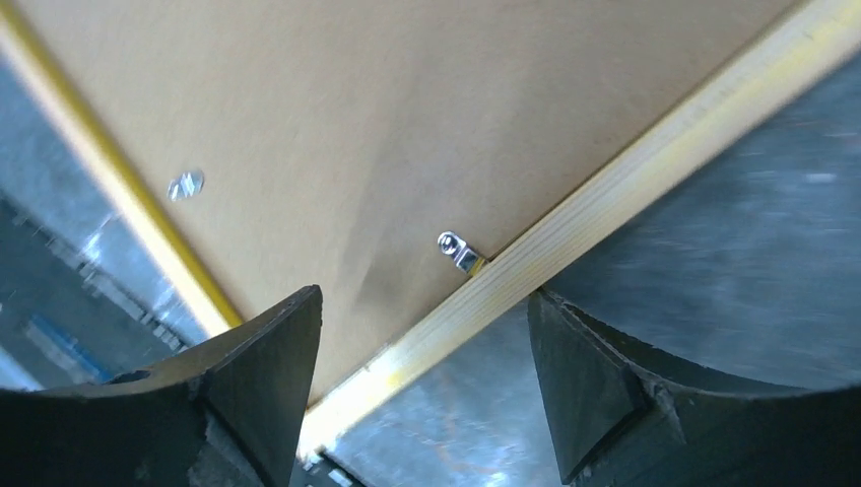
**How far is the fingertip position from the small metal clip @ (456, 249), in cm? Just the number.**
2.1

